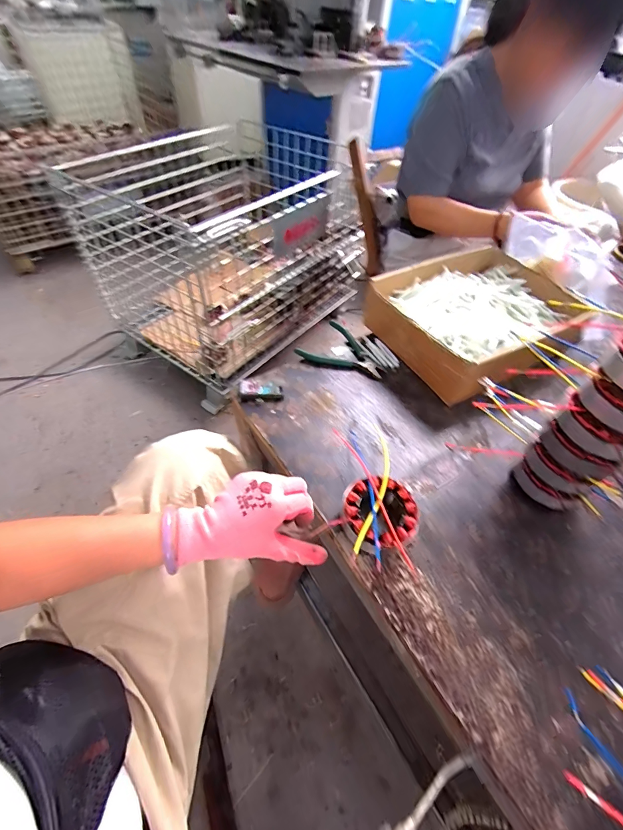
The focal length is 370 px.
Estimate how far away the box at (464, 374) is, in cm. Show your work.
Endpoints: (416, 264), (526, 370)
Actual span ≈ 27.1 cm
Apparent span = √((526 - 416)² + (370 - 264)²) = 153 px
Depth = focal length · actual span / apparent span = 370 · 27.1 / 153 = 65.5 cm
